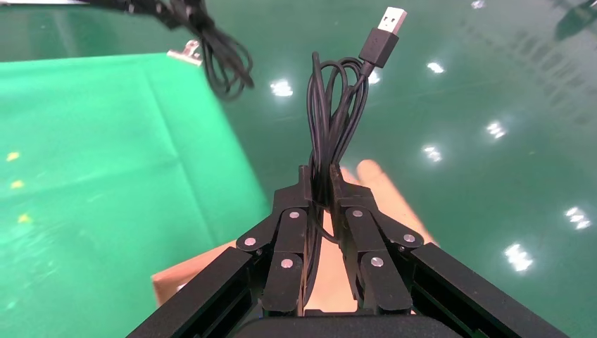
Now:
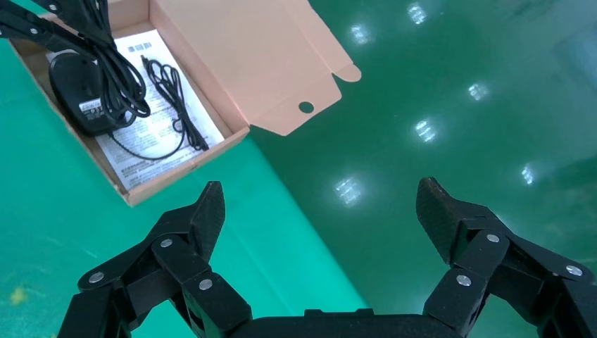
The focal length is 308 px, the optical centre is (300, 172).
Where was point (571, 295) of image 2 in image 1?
on the gripper
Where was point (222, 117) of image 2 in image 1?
out of view
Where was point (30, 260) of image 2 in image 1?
out of view
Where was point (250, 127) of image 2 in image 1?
out of view
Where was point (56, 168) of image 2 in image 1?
out of view
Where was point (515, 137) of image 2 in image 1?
out of view
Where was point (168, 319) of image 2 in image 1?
out of view
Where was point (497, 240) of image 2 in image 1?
on the gripper
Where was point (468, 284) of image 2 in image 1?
on the gripper
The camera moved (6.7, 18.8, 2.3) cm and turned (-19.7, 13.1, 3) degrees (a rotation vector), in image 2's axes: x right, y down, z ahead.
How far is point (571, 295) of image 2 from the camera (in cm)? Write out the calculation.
Same point in image 1: it moves with the camera, so can't triangulate
Depth ≈ 7.9 cm
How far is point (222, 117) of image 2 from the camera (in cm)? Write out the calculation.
Same point in image 1: out of view, so can't triangulate
Depth ≈ 47.5 cm
